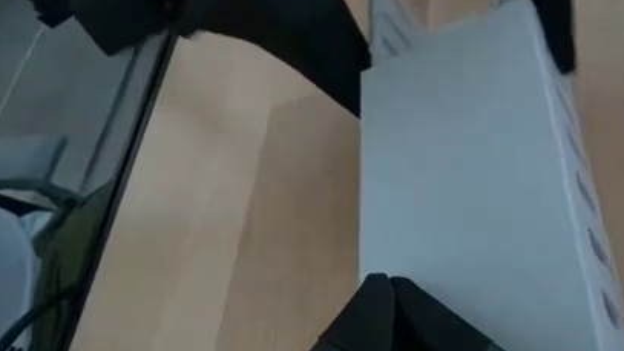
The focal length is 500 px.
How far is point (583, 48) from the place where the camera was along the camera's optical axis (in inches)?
6.64

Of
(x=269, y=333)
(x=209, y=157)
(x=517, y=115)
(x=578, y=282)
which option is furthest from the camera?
(x=209, y=157)

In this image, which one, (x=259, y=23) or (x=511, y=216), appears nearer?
(x=511, y=216)

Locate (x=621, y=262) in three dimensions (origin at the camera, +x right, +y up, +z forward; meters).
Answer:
(0.085, -0.024, 0.128)

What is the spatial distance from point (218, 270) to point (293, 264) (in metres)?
0.043

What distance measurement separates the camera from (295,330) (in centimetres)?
18.1

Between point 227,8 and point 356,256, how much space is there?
0.308ft

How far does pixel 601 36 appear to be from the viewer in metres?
0.167

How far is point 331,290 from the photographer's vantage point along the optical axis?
181 mm

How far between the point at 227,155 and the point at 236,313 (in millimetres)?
89

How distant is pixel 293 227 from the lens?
20.8 cm

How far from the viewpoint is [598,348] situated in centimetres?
8.0

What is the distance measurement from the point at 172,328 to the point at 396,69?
154 millimetres

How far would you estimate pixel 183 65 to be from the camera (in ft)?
1.114

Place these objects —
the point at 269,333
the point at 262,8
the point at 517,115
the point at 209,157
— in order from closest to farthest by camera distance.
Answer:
the point at 517,115
the point at 262,8
the point at 269,333
the point at 209,157

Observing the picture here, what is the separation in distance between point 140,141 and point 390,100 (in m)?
0.235

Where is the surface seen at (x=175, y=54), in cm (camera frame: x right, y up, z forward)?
(-9.3, 8.2, 35.5)

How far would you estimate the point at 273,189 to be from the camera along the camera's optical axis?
0.227 m

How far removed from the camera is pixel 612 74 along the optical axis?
157 mm

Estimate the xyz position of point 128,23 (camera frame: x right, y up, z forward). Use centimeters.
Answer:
(-5.7, 4.7, 16.2)

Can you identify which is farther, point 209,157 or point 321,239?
point 209,157

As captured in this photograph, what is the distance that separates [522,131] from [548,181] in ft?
0.046

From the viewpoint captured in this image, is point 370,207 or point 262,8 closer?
point 370,207
